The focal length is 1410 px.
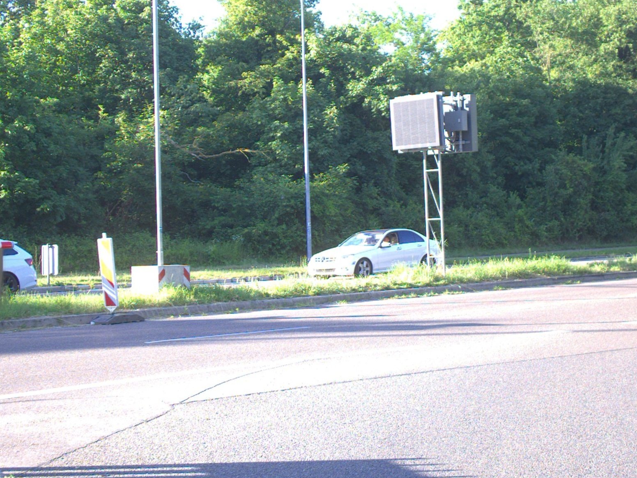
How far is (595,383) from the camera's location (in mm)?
12708

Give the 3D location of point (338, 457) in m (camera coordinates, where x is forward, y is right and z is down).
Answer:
(8.84, 0.13, 1.36)

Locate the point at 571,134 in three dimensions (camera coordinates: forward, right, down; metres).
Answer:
(69.37, 12.41, -5.11)

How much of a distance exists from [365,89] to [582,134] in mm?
16051

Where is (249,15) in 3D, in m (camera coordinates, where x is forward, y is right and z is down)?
(61.74, -3.04, -9.78)

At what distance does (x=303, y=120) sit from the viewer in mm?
57831

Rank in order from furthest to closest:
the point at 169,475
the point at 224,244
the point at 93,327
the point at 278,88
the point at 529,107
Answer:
the point at 529,107
the point at 278,88
the point at 224,244
the point at 93,327
the point at 169,475

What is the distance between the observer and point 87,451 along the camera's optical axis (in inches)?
359

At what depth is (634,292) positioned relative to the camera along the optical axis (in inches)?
1038

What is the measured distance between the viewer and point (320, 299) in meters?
24.8

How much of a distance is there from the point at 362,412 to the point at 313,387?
142 centimetres

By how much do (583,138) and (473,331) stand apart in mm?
54213

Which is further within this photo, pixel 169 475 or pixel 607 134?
pixel 607 134

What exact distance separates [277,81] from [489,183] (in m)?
12.0

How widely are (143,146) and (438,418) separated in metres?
44.5

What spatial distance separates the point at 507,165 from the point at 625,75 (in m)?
9.23

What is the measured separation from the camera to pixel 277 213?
54.7m

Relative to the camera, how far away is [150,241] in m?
51.1

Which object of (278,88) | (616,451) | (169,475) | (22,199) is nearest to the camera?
(169,475)

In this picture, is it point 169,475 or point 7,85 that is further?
point 7,85

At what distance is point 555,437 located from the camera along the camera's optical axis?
31.8ft

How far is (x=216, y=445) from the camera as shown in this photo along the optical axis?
30.8 ft

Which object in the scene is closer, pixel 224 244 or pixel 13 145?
pixel 13 145
